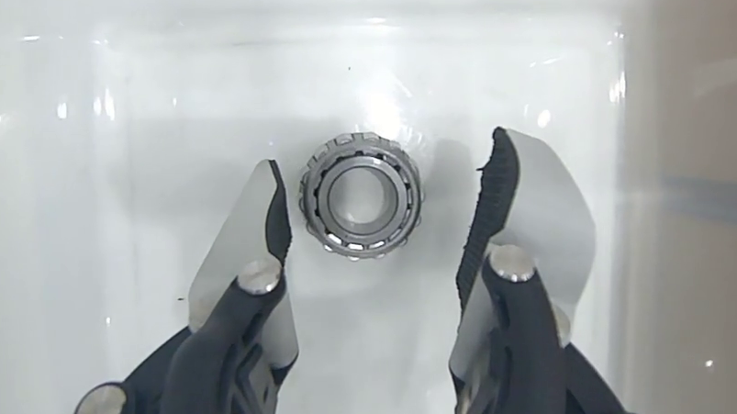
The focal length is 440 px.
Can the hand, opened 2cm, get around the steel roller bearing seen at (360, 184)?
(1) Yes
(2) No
(2) No
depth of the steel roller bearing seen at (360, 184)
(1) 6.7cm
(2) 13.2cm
(2) 13.2cm
